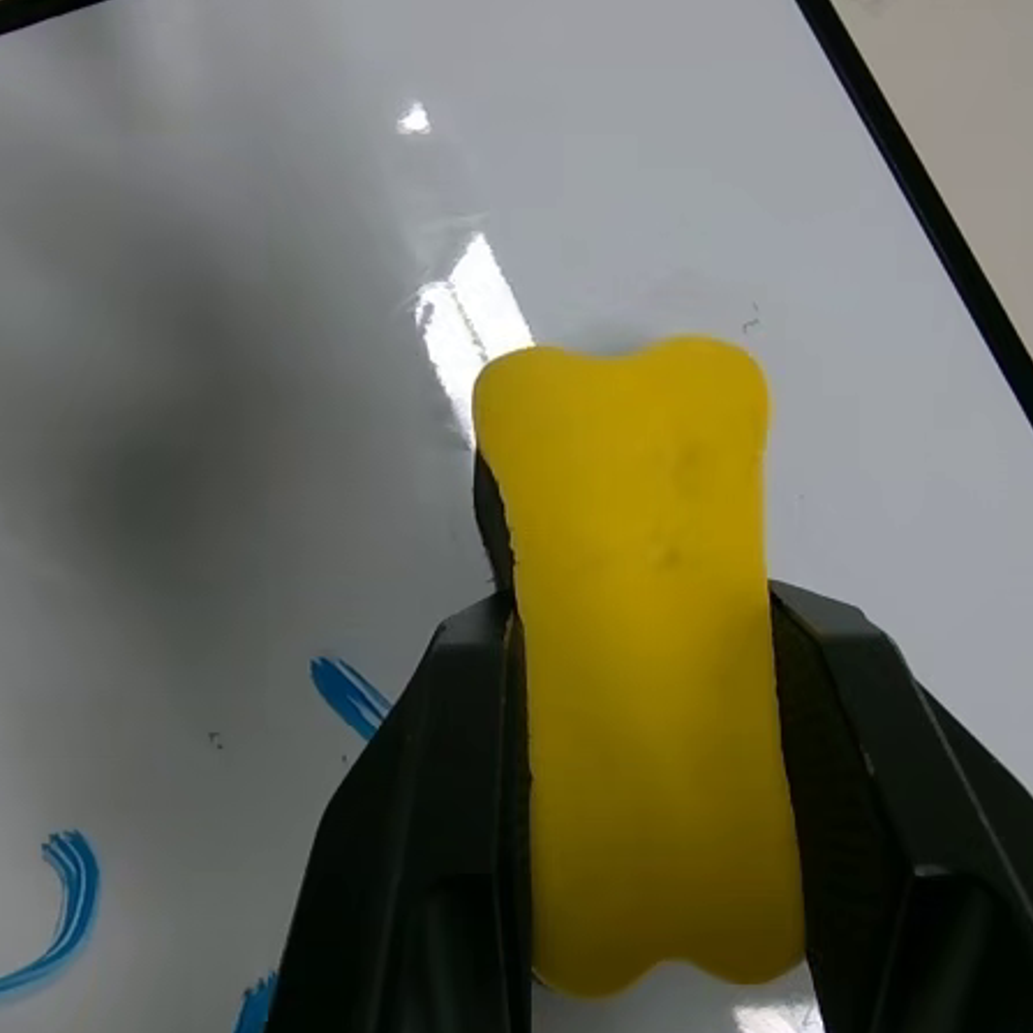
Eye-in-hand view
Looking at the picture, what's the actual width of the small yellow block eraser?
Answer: 2.3 cm
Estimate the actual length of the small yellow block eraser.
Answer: 6.0 cm
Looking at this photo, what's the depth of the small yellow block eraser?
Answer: 9.4 cm
